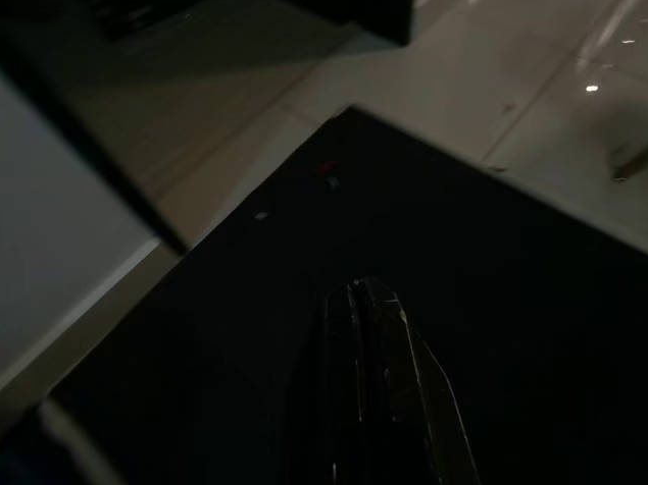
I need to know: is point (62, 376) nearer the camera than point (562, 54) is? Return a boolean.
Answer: true
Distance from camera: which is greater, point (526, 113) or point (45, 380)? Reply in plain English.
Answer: Seen from the camera, of point (526, 113) and point (45, 380) the further one is point (526, 113).
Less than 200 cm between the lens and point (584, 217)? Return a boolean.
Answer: true
